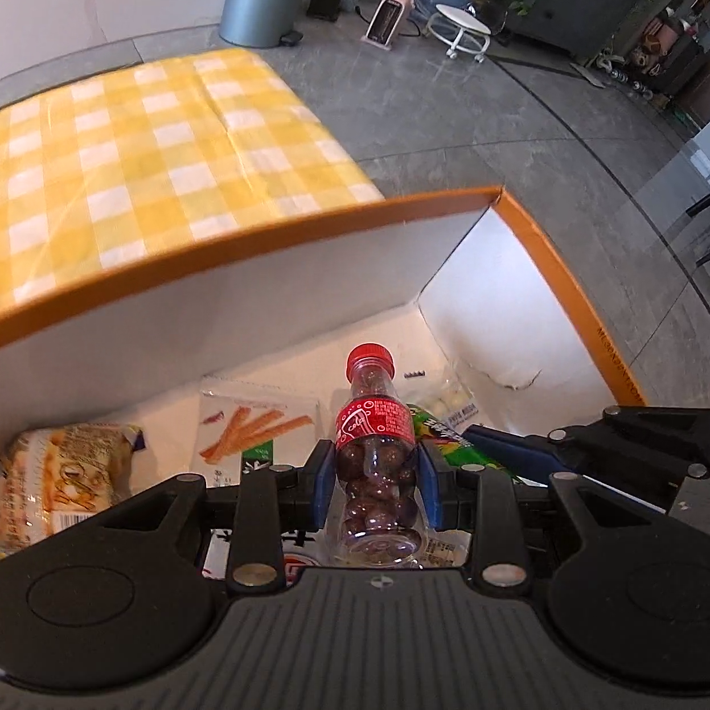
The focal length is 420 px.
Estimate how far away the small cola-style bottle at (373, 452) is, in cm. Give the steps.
Real span ≈ 2.6 cm
Endpoints: (335, 454), (416, 450)
Apparent span = √((416 − 335)² + (454 − 450)²) = 81 px
Depth = focal length × real span / apparent span = 420 × 2.6 / 81 = 13.5 cm
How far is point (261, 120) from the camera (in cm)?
30.9
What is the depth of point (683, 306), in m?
1.267
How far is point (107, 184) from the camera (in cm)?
23.6
